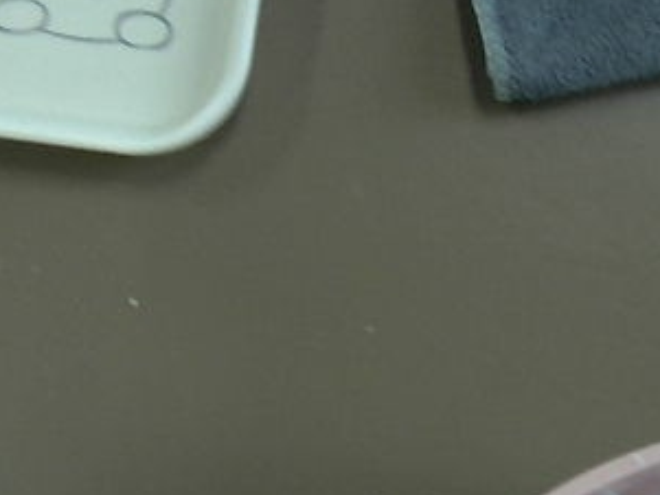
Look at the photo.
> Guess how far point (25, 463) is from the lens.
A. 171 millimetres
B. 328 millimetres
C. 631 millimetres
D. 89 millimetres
B.
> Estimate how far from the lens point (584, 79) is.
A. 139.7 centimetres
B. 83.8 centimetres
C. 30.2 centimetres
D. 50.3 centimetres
C.
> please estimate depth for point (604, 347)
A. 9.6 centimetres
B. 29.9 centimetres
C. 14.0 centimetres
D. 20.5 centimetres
B.
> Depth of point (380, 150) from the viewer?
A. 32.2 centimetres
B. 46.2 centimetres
A.
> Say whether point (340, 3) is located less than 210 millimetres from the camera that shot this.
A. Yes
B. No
B.
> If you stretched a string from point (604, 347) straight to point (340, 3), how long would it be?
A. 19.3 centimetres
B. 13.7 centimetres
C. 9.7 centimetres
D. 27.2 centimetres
B.
